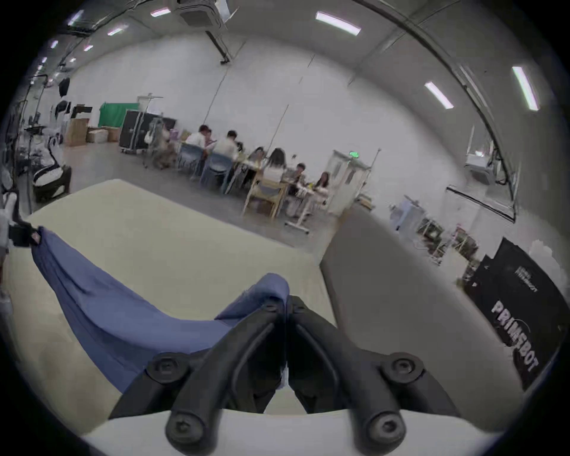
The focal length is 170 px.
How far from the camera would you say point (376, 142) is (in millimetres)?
5257

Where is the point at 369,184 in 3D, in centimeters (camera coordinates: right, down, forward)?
(330.1, -170.9, 591.8)

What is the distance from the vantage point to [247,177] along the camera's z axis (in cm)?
420.4

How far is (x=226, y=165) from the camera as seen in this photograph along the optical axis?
9.080ft

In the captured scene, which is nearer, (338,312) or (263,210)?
(338,312)

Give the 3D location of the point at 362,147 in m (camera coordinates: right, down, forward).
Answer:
(2.847, -2.958, 5.358)

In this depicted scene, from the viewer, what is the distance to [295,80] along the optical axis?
4329 millimetres

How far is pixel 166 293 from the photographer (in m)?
0.519

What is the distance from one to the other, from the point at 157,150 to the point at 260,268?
3.876m

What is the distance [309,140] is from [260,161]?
7.501 feet

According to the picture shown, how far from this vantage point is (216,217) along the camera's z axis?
2390mm

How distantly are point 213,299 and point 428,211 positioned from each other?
31.642 ft

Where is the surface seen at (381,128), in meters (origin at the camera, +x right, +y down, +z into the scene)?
(3.687, -3.791, 5.015)

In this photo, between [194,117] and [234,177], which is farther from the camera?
[194,117]

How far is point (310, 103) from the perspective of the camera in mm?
4714

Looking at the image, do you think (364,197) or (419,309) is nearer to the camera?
(419,309)

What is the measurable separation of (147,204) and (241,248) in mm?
776

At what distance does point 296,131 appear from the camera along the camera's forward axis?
5121mm

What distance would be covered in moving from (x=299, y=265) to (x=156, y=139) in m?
3.957

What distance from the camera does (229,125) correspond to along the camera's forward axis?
4900 millimetres

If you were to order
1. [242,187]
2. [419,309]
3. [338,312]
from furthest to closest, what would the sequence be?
1. [242,187]
2. [338,312]
3. [419,309]

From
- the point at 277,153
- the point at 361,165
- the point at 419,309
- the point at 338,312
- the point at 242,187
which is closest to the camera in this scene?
the point at 419,309

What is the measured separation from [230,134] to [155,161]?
7.017 ft
